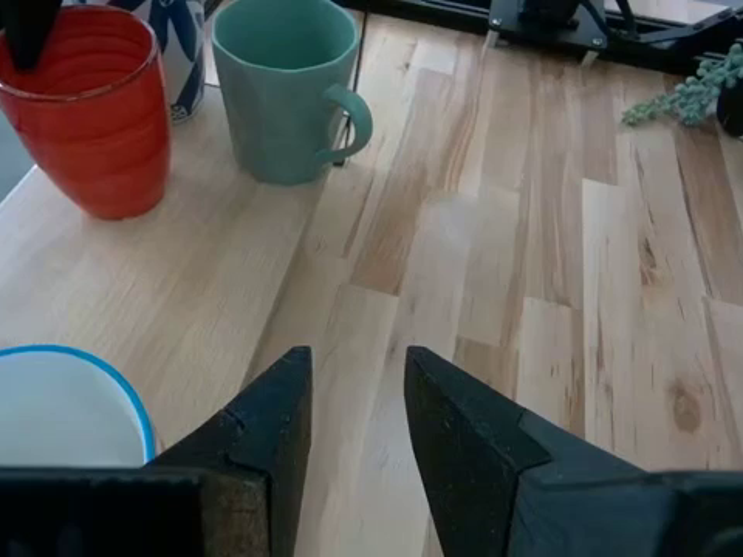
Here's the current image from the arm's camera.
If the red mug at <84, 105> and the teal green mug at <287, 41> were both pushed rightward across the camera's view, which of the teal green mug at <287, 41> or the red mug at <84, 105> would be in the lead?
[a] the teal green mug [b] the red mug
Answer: a
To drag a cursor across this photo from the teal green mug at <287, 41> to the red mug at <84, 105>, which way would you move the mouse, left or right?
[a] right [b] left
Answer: b
